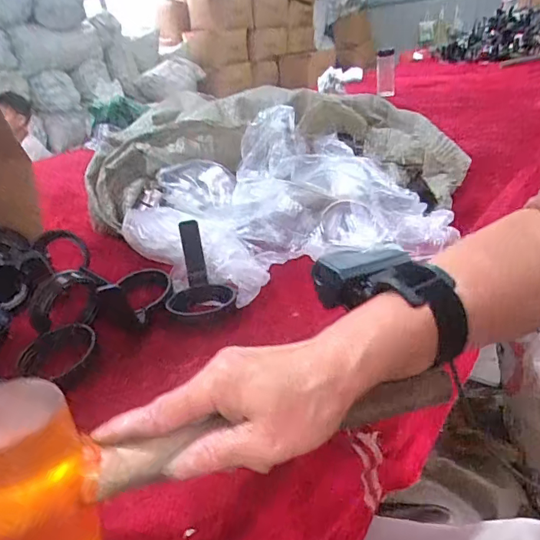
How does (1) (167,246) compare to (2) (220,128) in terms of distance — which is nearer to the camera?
(1) (167,246)

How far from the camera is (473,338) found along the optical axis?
0.918 feet

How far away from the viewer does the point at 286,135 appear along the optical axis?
711 millimetres

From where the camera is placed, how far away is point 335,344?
25.7 cm

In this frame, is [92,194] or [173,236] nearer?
[173,236]

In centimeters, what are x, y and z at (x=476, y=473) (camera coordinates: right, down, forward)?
(37.1, 36.6, 83.1)

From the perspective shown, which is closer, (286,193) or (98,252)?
(286,193)

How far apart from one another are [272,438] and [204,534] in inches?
3.72

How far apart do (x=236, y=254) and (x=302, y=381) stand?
344 mm

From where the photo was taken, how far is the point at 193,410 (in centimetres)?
24.7

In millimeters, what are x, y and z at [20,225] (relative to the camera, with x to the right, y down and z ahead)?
(-341, -61, 651)

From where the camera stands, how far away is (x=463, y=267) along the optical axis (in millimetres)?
280

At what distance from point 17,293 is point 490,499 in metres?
0.836

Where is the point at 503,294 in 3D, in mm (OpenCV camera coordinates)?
(136, 14, 271)

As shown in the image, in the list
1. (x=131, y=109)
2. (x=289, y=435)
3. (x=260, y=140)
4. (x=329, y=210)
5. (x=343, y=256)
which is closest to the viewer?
(x=289, y=435)

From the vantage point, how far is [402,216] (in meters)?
0.579

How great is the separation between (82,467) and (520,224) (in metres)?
0.287

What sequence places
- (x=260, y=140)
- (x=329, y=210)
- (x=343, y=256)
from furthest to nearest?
(x=260, y=140), (x=329, y=210), (x=343, y=256)

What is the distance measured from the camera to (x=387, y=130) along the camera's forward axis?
779 millimetres

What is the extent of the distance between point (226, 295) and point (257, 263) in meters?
0.070

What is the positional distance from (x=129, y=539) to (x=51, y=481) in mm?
74

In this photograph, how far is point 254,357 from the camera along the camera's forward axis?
0.829ft

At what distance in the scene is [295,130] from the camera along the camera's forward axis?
73.2cm
